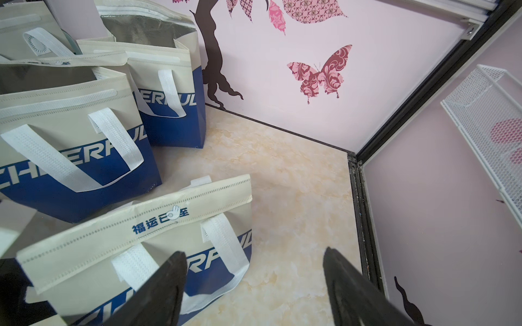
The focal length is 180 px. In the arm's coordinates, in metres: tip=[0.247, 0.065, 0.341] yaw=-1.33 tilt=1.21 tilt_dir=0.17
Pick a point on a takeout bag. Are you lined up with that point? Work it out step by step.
Takeout bag: pixel (196, 221)
Where the gripper would land if lowered vertically: (223, 315)
Error right in the picture ≈ -0.049 m
Error up in the picture ≈ 0.061 m
Picture right, in the arm's axes = (cos(yaw), sin(yaw)) = (cos(-1.33), sin(-1.33)) = (0.238, -0.971)
Picture up, in the arm's axes = (-sin(yaw), cos(yaw)) = (0.971, 0.238)
Move = error right × picture right + error up × picture up = -0.049 × (0.238, -0.971) + 0.061 × (0.971, 0.238) = (0.048, 0.062) m
Target = tip + move = (0.247, 0.065) + (0.048, 0.062) = (0.295, 0.127) m
Distance to move = √(0.048² + 0.062²) = 0.078 m
Lined up (within 0.02 m)? 0.078 ≥ 0.02, so no
